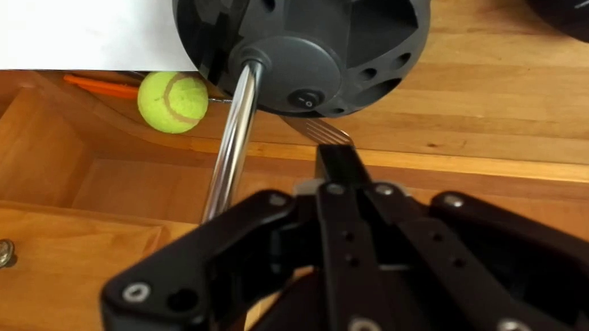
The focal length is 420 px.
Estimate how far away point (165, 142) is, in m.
0.493
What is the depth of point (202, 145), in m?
0.489
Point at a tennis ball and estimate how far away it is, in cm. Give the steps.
Pixel: (172, 103)
Endpoints: (136, 103), (208, 103)
Size in the image = 208 - 136 = 72 px
True size: about 6.3 cm
Depth = focal length * true size / size in the image = 420 * 6.3 / 72 = 36.8 cm
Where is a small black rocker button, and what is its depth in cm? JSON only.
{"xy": [306, 99], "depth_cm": 25.6}
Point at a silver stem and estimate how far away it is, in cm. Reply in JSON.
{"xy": [234, 142], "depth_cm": 20.6}
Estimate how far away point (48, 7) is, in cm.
34.4
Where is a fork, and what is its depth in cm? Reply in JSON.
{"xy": [318, 131], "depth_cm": 40.6}
